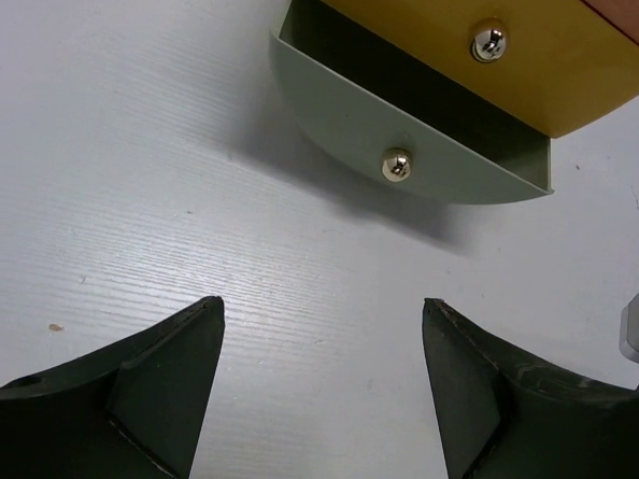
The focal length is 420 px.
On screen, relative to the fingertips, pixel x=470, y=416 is lower.
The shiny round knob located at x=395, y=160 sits 16.3 centimetres from the gripper's fingertips.
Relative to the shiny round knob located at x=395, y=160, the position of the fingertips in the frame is lower.
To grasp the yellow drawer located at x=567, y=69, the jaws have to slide right.
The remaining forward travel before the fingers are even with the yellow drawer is 17.4 centimetres.
